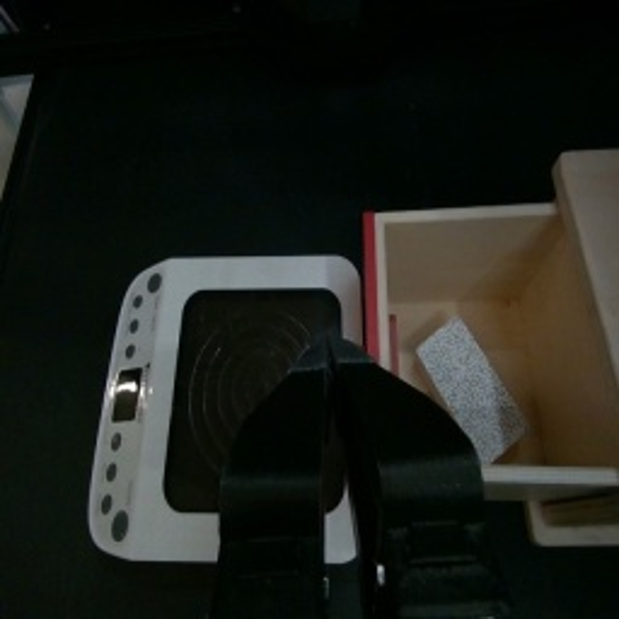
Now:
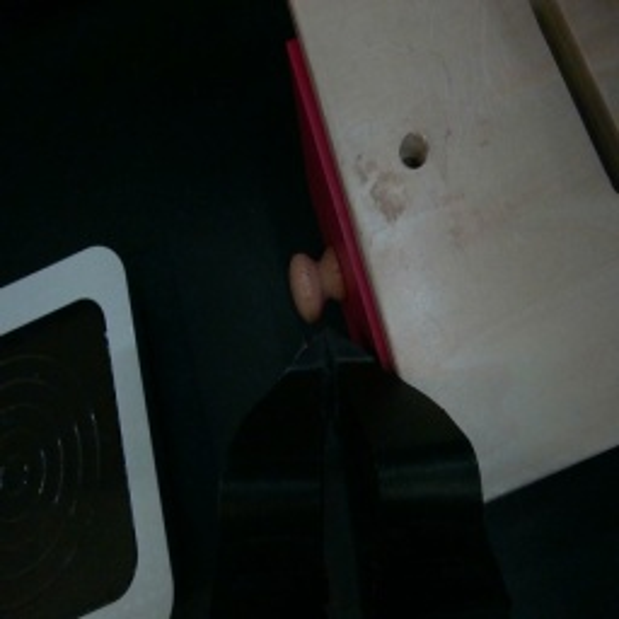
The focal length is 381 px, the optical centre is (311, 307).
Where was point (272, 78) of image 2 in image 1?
[479, 199]
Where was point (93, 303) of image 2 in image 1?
[335, 296]
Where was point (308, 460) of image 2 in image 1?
on the gripper
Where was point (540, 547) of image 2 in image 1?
out of view
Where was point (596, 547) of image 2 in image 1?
out of view
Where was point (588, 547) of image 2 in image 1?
out of view
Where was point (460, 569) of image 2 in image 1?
on the gripper
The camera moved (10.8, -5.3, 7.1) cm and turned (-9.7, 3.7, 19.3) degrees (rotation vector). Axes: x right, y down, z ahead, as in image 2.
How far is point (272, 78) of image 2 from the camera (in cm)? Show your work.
In image 1: (479, 199)
Lens distortion: small, but non-square pixels can throw off triangulation
Estimated depth ≈ 23.9 cm
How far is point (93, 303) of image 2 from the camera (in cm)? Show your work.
In image 1: (335, 296)
Lens distortion: small
With the camera's turn undone = (335, 296) rotated by (9.7, -3.7, -19.3) degrees = (295, 228)
Parallax in x = 295 − 93 = 202 px
Pixels from centre = 295 − 311 = -16 px
Depth = (focal length × move right − pixels from centre × move ahead) / parallax = (381 × 10.8 − (-16) × 7.1) / 202 = (4114.8 − (-113.6)) / 202 = 4228.4 / 202 = 20.9 cm
